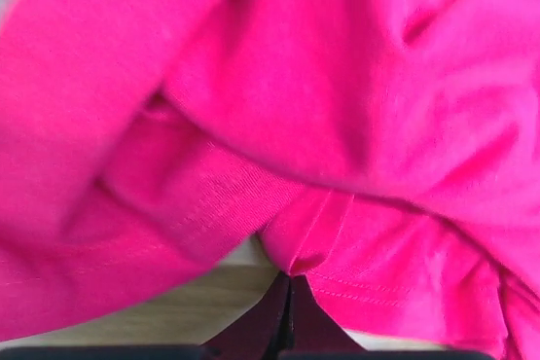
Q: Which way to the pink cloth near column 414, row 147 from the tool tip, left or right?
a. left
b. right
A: b
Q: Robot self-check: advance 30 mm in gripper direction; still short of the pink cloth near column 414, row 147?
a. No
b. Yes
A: a
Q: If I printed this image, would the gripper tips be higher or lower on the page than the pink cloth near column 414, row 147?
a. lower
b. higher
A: a
